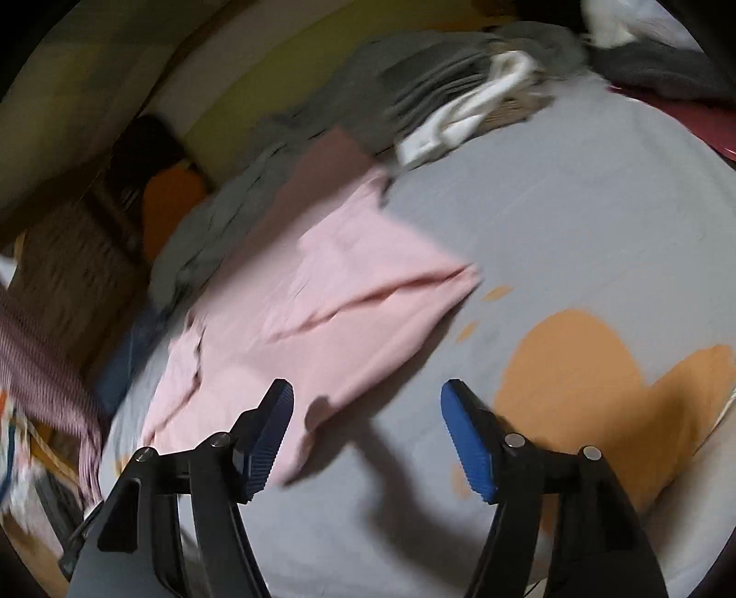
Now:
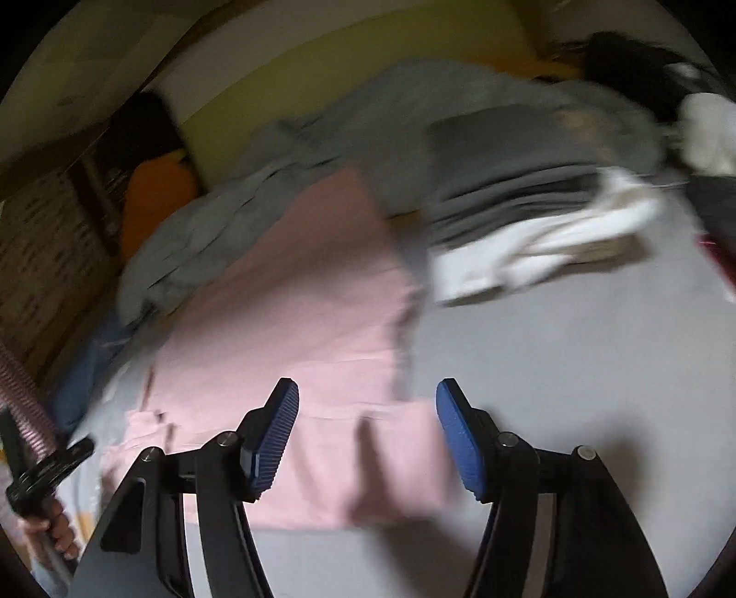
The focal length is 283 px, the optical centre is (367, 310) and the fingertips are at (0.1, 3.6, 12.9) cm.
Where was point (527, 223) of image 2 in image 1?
[450, 103]
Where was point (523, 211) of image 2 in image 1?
[444, 96]
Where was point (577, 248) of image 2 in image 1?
[487, 107]
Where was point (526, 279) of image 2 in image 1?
[460, 137]
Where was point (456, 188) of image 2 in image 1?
[397, 97]
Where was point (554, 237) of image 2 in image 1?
[469, 103]
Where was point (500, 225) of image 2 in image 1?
[432, 110]
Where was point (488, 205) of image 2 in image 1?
[419, 100]
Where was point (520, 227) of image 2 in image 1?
[446, 107]
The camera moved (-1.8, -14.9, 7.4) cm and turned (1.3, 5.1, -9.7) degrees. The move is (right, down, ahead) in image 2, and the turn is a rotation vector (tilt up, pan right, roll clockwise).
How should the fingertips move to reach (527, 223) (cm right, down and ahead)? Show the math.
Same point in image 1: (450, 103)
Lens distortion: too large to triangulate
Depth by eye ~ 19.3 cm
Right of the camera ~ 12.9 cm
Down from the camera ~ -6.9 cm
Offset = (right, down, depth) - fingertips = (12.9, -6.9, 19.3) - (0.1, 3.6, 12.9) = (12.8, -10.5, 6.4) cm
Between the fingers? no
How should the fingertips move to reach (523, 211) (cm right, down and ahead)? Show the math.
Same point in image 1: (444, 96)
Lens distortion: too large to triangulate
Depth by eye ~ 19.2 cm
Right of the camera ~ 12.6 cm
Down from the camera ~ -7.9 cm
Offset = (right, down, depth) - fingertips = (12.6, -7.9, 19.2) - (0.1, 3.6, 12.9) = (12.5, -11.5, 6.3) cm
Between the fingers? no
